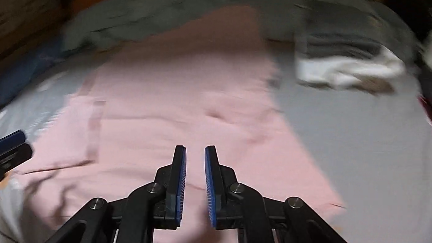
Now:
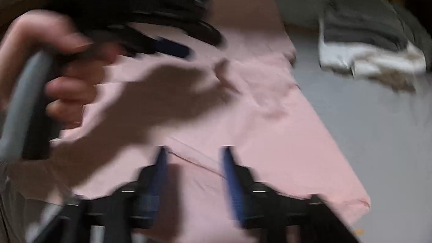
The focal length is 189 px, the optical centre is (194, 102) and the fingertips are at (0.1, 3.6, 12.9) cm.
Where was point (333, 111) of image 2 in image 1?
[312, 127]
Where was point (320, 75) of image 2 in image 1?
[302, 92]
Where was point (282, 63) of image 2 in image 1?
[263, 89]
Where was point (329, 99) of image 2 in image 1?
[308, 116]
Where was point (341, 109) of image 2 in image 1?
[320, 124]
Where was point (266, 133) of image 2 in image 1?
[251, 157]
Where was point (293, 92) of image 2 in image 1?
[273, 116]
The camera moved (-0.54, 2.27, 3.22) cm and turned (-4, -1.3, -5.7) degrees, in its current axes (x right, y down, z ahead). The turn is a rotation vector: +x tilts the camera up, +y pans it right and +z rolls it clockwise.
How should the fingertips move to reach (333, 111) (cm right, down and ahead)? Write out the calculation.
In image 1: (312, 127)
Lens distortion: too large to triangulate
Estimated depth ≈ 17.1 cm
Right of the camera ≈ 15.5 cm
Down from the camera ≈ 1.1 cm
From the fingertips = (right, down, depth) − fingertips = (15.5, 1.1, 17.1) − (0.1, 3.6, 12.9) = (15.4, -2.5, 4.2) cm
Between the fingers? no
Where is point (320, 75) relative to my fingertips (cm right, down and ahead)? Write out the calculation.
In image 1: (302, 92)
Lens distortion: too large to triangulate
Estimated depth ≈ 22.8 cm
Right of the camera ≈ 18.3 cm
Down from the camera ≈ -3.8 cm
From the fingertips = (right, down, depth) − fingertips = (18.3, -3.8, 22.8) − (0.1, 3.6, 12.9) = (18.2, -7.4, 9.9) cm
Between the fingers? no
